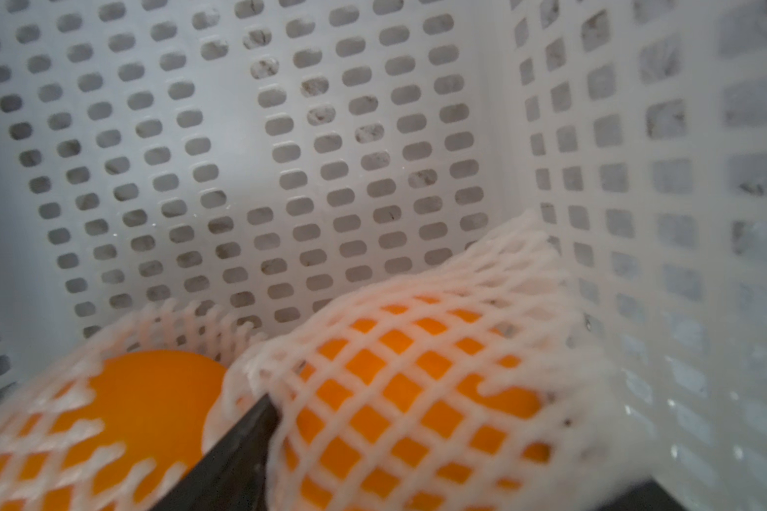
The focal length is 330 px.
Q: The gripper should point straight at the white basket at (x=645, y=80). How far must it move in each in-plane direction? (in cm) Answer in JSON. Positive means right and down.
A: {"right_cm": 4.5, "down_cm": -8.2}
